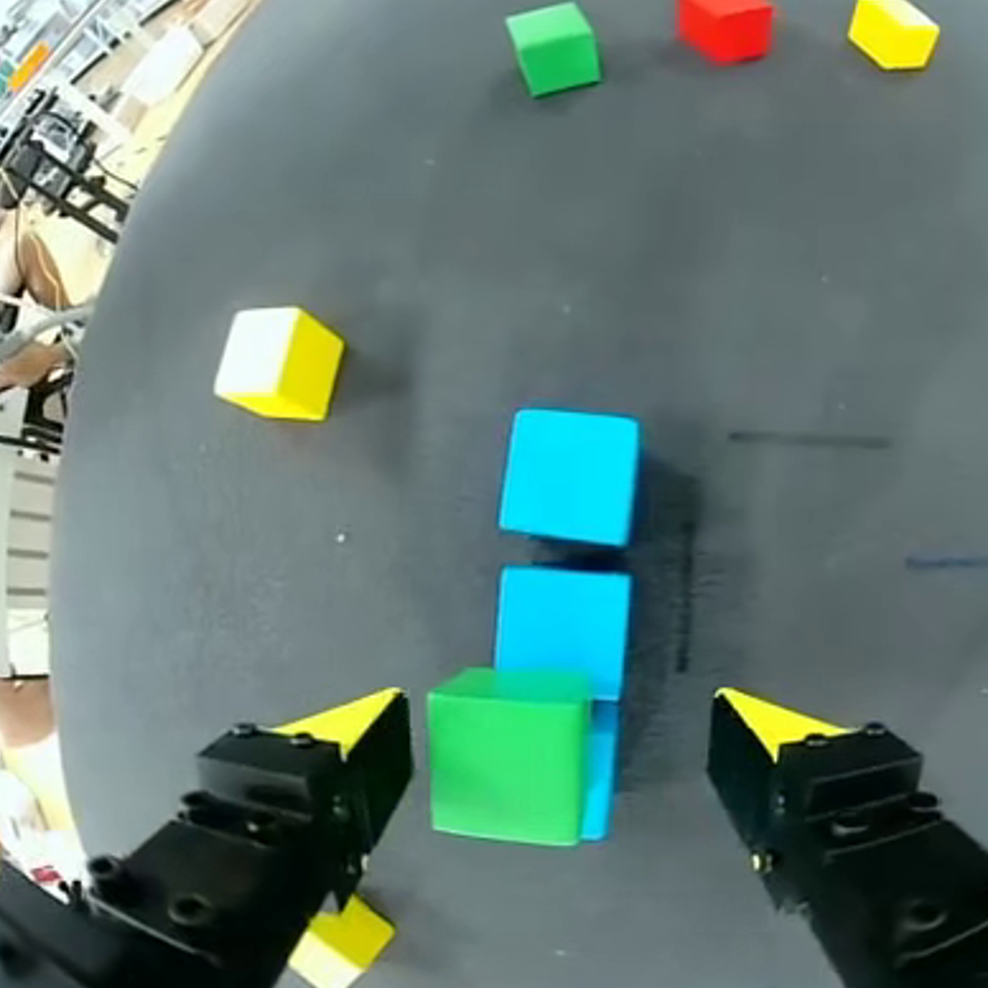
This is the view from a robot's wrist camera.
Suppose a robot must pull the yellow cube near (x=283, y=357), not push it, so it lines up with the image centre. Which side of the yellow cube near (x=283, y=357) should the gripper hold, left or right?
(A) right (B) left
A
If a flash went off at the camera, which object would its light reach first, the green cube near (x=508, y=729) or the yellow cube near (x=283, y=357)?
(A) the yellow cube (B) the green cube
B
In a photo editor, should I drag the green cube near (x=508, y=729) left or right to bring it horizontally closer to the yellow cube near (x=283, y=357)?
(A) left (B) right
A
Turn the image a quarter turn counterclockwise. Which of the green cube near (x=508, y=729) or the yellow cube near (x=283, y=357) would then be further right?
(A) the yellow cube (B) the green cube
B
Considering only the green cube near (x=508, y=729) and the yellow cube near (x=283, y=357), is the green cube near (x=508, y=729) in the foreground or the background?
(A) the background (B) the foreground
B
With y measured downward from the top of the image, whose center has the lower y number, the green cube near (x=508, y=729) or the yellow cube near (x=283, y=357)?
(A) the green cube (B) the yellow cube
B
